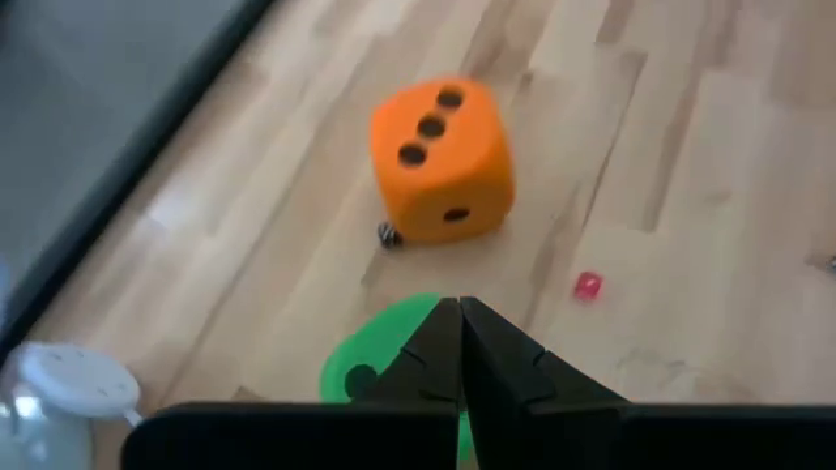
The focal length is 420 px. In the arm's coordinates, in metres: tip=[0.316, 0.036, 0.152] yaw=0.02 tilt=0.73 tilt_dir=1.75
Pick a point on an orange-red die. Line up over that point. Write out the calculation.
Orange-red die: pixel (439, 141)
Going straight down, the gripper lands at: (477, 367)
Offset right in the image ≈ -0.014 m
Offset up in the image ≈ 0.118 m
Image right, in the arm's axes = (cos(yaw), sin(yaw)) = (cos(0.02), sin(0.02)) = (1.000, 0.020)
Image up, in the arm's axes = (-sin(yaw), cos(yaw)) = (-0.020, 1.000)
Move = offset right × image right + offset up × image up = -0.014 × (1.000, 0.020) + 0.118 × (-0.020, 1.000) = (-0.016, 0.118) m
Target = tip + move = (0.316, 0.036) + (-0.016, 0.118) = (0.300, 0.154) m
Distance to move = √((-0.016)² + 0.118²) = 0.119 m
Lined up before the move (within 0.02 m)? 0.119 ≥ 0.02, so no
